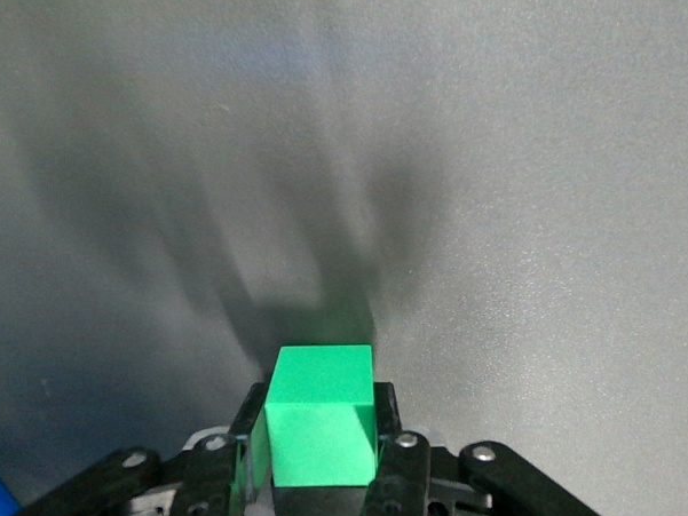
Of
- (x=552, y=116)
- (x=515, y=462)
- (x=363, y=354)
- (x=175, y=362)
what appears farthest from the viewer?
(x=175, y=362)

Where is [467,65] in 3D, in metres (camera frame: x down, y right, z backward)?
(-0.057, 0.037, -0.131)

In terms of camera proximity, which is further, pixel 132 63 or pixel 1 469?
pixel 1 469

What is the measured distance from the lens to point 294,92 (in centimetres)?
13.9

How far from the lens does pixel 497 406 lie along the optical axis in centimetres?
17.6

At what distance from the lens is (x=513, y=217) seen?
0.146 metres

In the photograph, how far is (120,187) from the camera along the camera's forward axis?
15.7 cm

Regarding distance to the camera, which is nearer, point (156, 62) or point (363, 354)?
point (156, 62)

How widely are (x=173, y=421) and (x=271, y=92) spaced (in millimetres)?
147

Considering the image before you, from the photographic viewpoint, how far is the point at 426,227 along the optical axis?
5.94 inches

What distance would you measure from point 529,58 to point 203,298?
138 mm

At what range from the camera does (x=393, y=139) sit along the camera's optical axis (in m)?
0.141

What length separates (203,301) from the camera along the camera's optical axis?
17.2 centimetres

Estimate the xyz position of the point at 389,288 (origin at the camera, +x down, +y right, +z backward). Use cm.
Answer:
(1.1, 1.7, -16.1)

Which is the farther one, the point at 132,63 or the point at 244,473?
the point at 132,63

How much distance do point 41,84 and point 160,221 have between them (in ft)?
0.187

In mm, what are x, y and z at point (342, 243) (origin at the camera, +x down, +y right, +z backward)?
(-5, 0, -156)

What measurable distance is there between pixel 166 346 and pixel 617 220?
6.83 inches

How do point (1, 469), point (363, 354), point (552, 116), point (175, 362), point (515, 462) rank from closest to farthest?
point (515, 462) < point (552, 116) < point (363, 354) < point (175, 362) < point (1, 469)

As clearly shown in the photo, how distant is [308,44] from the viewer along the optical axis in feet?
0.437

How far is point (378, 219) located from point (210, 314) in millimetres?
76

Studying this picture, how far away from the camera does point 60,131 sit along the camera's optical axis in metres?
0.152

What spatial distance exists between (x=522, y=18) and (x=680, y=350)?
5.07 inches
